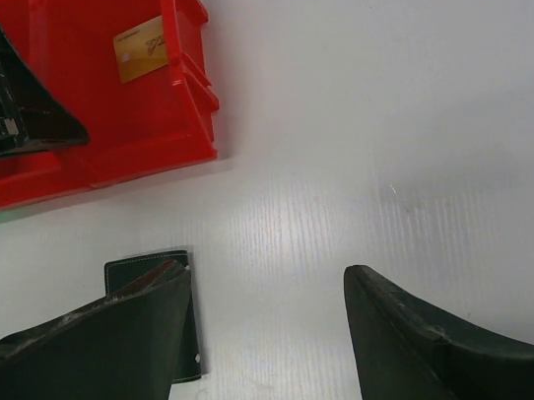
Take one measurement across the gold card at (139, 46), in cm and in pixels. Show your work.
True span: about 4.5 cm
Edges: (132, 28), (150, 71)
Apparent span = sqrt((150 - 132)^2 + (71 - 28)^2) = 47 px
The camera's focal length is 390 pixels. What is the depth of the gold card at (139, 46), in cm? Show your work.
Distance from the camera = focal length * true span / apparent span = 390 * 4.5 / 47 = 37.3 cm
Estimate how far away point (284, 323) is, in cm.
30.2
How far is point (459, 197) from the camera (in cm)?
28.2
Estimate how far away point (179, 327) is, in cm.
13.8
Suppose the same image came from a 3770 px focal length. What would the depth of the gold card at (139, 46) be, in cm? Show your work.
Distance from the camera = focal length * true span / apparent span = 3770 * 4.5 / 47 = 361.0 cm
